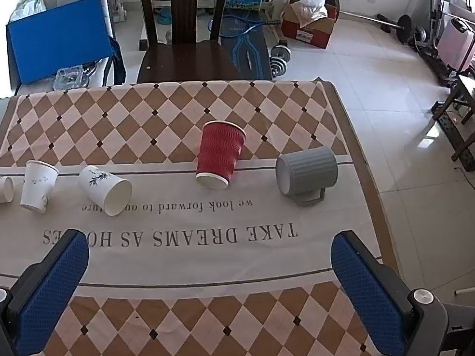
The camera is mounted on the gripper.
Query: What's the camera depth reading for the white paper cup near (41, 176)? Report lengths in m. Leave out the unit.
Result: 0.521
Query: How wide is the red cup near (223, 139), for grasping purposes? Report lengths in m. Leave out the unit.
Result: 0.076
Query: What is the length of the red cup near (223, 139) at its widest or tallest, whichever is longer? Report lengths in m. Leave out the unit.
Result: 0.133
Query: From the camera, how far is the grey mug? Report lengths in m. Leave out the unit.
Result: 0.538
